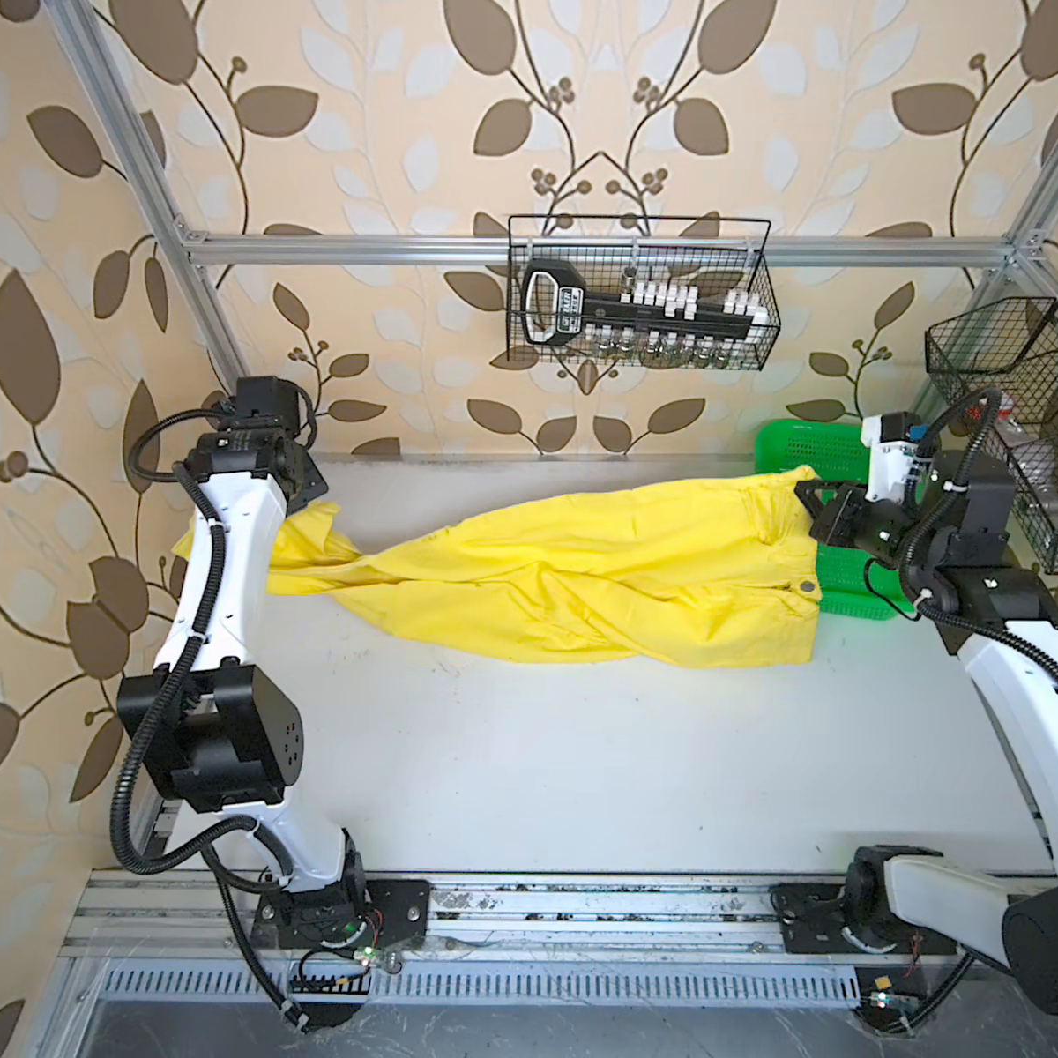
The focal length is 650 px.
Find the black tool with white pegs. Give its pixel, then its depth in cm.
(558, 306), 85.7 cm
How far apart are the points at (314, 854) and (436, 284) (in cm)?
77.7
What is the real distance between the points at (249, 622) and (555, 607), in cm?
52.5
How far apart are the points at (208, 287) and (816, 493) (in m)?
0.919
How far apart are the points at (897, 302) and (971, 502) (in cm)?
60.4
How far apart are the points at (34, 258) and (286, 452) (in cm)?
39.7
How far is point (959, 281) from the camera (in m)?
0.994
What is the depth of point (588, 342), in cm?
92.3
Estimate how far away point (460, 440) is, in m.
1.234
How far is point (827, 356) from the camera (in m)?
1.092
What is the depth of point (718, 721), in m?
0.923
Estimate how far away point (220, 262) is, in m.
0.976
